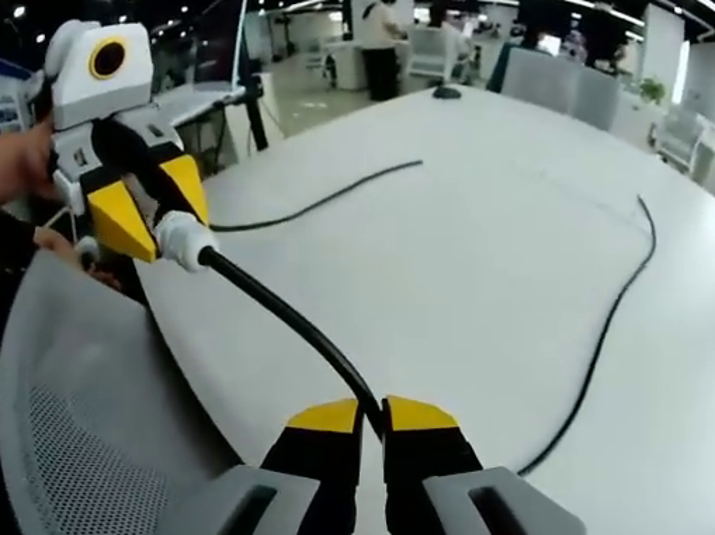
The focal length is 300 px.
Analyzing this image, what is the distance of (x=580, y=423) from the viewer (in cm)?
17.5

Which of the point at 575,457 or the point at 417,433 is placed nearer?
the point at 417,433

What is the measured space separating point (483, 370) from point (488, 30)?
6.03m

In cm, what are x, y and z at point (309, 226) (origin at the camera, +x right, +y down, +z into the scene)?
(-6.3, -5.4, 38.9)

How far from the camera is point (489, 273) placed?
306mm

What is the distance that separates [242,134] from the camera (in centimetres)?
182.4

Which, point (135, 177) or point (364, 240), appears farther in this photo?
point (364, 240)

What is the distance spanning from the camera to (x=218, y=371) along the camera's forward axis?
0.25 meters

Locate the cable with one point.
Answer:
(294, 325)

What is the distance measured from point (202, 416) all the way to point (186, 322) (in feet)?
0.37

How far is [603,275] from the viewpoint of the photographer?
28.1 cm

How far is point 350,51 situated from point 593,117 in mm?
3632

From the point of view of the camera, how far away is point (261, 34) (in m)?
3.97

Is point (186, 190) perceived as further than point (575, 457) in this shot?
No

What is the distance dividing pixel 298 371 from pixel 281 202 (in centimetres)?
27.6

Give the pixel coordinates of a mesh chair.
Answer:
(83,469)

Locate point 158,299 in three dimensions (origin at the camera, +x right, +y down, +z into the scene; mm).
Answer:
(-256, 44, 318)

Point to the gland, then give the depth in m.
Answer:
[181, 242], 0.104 m

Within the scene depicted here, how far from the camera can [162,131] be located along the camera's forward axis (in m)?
0.14

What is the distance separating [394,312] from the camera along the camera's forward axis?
284mm
